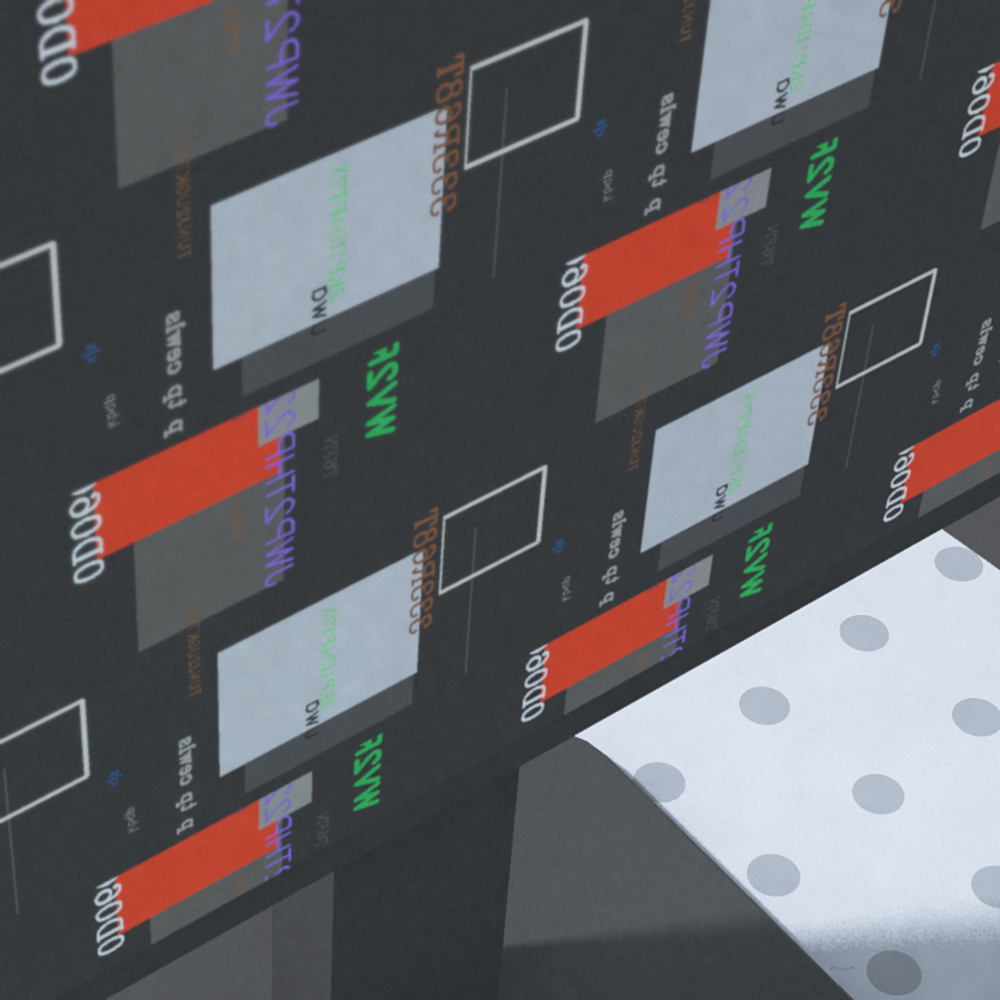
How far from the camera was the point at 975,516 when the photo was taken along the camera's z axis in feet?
6.230

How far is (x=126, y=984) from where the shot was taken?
0.648m

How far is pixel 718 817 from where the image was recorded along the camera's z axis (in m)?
0.856

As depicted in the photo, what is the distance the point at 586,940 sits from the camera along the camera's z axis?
0.809 metres

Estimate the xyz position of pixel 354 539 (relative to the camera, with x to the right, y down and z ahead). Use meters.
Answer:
(-0.029, 0.008, 0.601)

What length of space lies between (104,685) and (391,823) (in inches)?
4.70

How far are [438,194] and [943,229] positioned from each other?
6.52 inches

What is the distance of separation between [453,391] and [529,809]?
0.272 m

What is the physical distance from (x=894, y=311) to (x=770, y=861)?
8.62 inches

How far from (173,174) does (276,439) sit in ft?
0.251

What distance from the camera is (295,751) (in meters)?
0.634

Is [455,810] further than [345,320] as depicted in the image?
Yes

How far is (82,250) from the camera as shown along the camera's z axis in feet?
1.643

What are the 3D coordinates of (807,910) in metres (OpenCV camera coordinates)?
(0.086, 0.115, 0.834)

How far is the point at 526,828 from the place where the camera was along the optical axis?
2.743 ft

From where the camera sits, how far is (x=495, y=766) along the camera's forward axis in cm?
69.2

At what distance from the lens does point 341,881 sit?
0.698 m

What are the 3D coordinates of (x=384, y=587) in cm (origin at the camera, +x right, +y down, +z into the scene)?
(-2.4, 1.8, 61.8)

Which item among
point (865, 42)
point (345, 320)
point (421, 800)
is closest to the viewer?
point (345, 320)

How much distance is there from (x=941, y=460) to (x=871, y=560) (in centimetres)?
3.1

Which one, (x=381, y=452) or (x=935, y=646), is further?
(x=935, y=646)

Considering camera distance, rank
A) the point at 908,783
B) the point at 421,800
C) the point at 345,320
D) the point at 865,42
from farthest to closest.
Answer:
the point at 908,783
the point at 421,800
the point at 865,42
the point at 345,320
